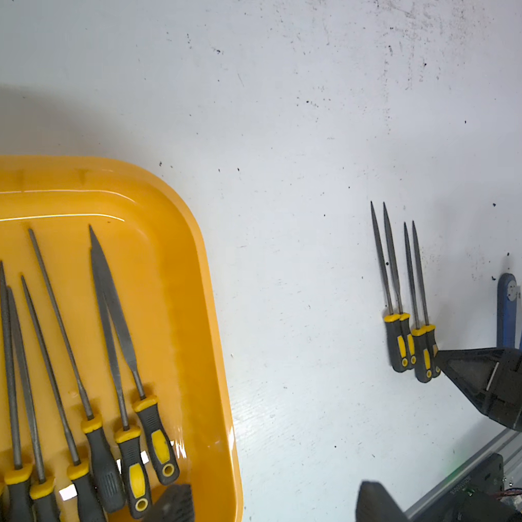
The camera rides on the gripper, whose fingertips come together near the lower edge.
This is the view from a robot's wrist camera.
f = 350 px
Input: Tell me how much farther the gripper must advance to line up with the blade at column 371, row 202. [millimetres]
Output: 306
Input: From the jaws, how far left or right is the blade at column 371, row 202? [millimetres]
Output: right 98
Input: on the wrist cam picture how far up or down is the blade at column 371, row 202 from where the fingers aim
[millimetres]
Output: up 14
